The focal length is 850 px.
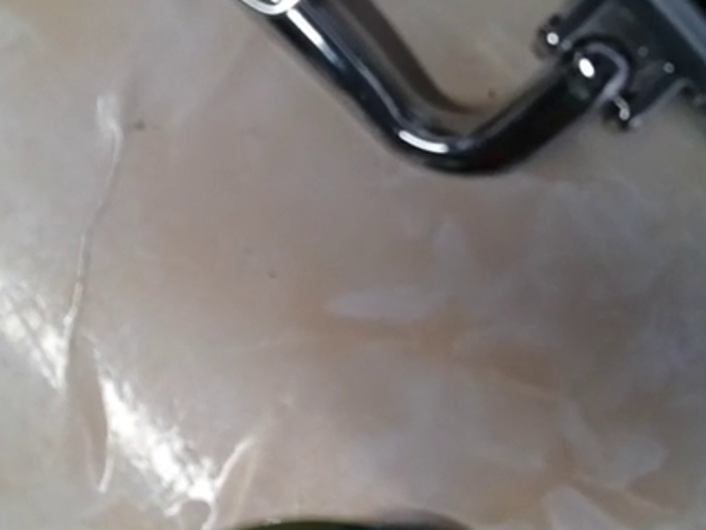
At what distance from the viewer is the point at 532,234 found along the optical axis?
0.481 ft

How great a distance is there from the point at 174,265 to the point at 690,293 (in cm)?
9.2

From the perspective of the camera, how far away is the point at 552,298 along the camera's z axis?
0.149m

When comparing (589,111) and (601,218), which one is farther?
(601,218)

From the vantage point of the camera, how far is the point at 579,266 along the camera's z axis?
14.8cm

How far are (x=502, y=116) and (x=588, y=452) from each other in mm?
69

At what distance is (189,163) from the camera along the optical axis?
5.55 inches

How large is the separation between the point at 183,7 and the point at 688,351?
4.28 inches

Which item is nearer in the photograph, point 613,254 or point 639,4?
point 639,4

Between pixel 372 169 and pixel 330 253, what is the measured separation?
0.052 feet

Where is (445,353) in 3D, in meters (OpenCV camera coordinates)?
(0.016, 0.016, 0.151)

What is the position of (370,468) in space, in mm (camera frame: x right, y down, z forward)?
(3, 37, 155)

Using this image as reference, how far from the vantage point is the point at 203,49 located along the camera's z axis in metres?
0.137

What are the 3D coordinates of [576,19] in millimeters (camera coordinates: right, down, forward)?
(31, -33, 112)

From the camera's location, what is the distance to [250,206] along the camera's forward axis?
14.3 centimetres

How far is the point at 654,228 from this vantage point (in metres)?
0.147

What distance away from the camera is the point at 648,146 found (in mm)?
144

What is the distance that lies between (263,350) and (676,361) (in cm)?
7.6

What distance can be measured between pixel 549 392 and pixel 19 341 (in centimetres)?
9.6

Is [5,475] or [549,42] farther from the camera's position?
[5,475]

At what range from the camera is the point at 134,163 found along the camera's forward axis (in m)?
0.140
